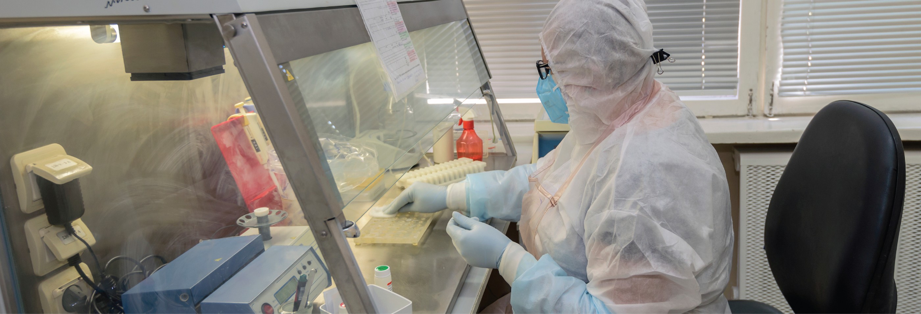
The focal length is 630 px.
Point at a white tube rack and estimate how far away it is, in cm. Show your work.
Location: (442, 172)
Opposite edges: (397, 181), (485, 164)
Span in pixels = sqrt((485 - 397)**2 + (181 - 164)**2) = 90 px
Actual span ~ 21.1 cm
Depth = focal length * actual span / span in pixels = 630 * 21.1 / 90 = 147.7 cm
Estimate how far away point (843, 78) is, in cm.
183.9
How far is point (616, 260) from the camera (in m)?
0.935
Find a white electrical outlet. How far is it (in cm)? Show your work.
Location: (46, 169)
Opposite edges: (15, 187), (74, 157)
Span in pixels = sqrt((74 - 15)**2 + (187 - 157)**2) = 66 px
Actual span ~ 8.5 cm
Depth = focal length * actual span / span in pixels = 630 * 8.5 / 66 = 81.1 cm
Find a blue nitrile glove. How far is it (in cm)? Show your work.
Location: (477, 241)
Opposite edges: (448, 221), (501, 259)
Span in pixels = sqrt((501 - 448)**2 + (259 - 221)**2) = 65 px
Actual span ~ 11.3 cm
Depth = focal length * actual span / span in pixels = 630 * 11.3 / 65 = 109.5 cm
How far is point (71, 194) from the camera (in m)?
0.839
